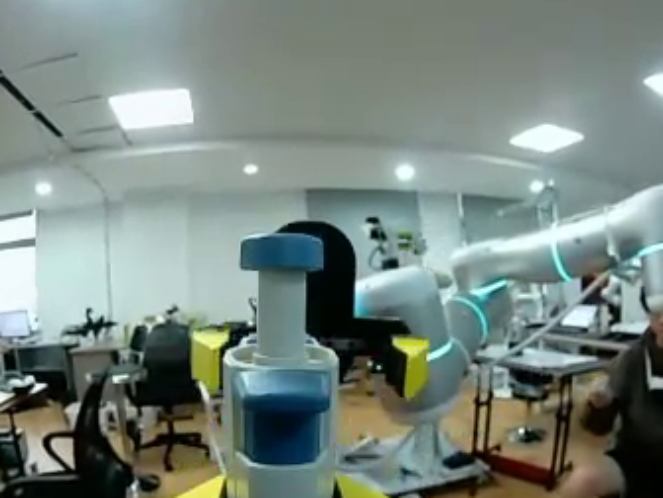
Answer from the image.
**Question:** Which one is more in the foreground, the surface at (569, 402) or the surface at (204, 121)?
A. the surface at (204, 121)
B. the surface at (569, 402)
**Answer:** B

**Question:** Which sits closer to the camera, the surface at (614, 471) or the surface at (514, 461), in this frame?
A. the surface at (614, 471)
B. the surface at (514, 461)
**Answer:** A

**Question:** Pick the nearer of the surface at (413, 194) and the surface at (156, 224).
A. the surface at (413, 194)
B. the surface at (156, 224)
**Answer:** B

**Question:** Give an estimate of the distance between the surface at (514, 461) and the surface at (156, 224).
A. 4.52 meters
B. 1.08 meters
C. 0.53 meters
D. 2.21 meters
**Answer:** A

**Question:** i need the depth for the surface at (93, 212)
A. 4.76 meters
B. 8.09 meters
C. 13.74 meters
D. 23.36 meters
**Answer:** A

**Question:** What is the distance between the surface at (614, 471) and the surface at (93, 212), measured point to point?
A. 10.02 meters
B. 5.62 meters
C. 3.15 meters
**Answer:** B

